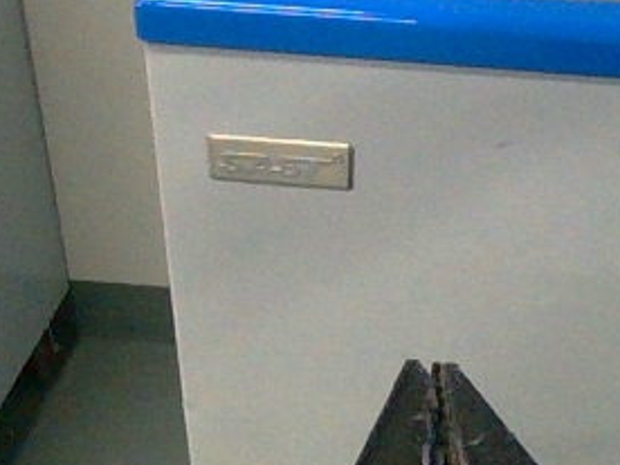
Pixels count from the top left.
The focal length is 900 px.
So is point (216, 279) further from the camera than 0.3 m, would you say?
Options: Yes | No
Yes
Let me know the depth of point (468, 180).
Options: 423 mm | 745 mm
423 mm
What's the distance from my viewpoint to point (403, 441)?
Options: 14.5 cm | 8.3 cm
8.3 cm
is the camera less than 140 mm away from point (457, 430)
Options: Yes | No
Yes
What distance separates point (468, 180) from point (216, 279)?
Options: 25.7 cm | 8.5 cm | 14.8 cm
14.8 cm
